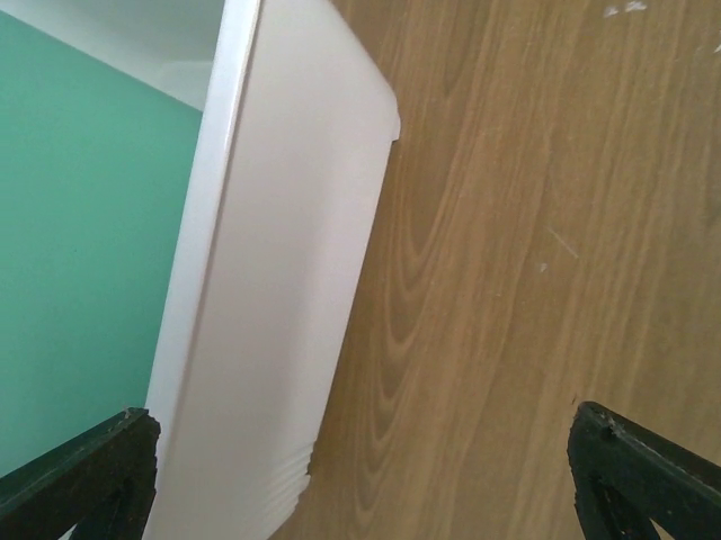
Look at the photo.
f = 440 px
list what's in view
A white container-like object with a green interior, a brown wood-grain surface and two black gripper fingertips.
Let me know whether the surface at (80, 424) is farther from the camera than 40 centimeters. Return JSON.
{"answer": false}
Estimate the real-world distance between the point located at (272, 282) and the surface at (599, 147). [cm] Return JSON.
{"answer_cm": 18.3}
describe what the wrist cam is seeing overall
A white plastic container or tray with a green surface inside sits on the left, on a brown wood-grain surface. Two black gripper fingers poke in from the lower corners. The right side is mostly bare wood grain with a few pale marks.
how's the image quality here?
Evenly lit and clear enough to see the wood grain, though a bit soft.
Please report the distance between the lens and the point located at (272, 282). [cm] Return JSON.
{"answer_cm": 17.6}
From the camera's point of view, is the surface at (250, 70) more than 5 centimeters away? Return JSON.
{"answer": true}
